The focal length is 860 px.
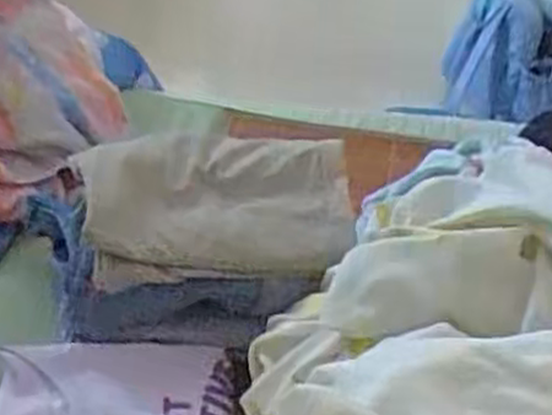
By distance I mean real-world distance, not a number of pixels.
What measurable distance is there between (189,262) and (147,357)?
9.5 centimetres

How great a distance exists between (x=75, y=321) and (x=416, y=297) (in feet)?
1.162

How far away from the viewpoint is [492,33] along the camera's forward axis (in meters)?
1.984

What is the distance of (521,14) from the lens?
191.0cm

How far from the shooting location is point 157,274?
2.529ft

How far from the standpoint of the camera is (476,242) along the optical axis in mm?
615

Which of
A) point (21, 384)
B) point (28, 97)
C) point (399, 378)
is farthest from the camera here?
point (28, 97)

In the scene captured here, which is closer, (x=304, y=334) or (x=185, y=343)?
(x=304, y=334)

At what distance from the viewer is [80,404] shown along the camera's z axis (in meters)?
0.759

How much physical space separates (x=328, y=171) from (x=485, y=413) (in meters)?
0.413

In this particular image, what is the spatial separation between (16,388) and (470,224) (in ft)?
1.410

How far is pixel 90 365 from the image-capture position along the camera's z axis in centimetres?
78.5

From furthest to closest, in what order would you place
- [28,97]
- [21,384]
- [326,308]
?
[28,97]
[21,384]
[326,308]

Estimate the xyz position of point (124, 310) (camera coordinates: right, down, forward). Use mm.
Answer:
(-142, 96, 807)

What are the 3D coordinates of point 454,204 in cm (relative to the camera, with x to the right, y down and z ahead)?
(13.6, -0.2, 65.9)

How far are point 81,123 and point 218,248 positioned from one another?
285 millimetres

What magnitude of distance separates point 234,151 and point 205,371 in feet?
0.731

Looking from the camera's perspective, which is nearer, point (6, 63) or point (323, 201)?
point (323, 201)

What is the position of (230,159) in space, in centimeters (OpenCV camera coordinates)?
(-4.6, -4.8, 85.1)

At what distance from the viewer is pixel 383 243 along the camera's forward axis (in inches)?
25.58

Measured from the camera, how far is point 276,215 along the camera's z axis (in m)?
0.821

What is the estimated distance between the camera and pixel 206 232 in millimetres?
811

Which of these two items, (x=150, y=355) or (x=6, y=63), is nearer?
(x=150, y=355)
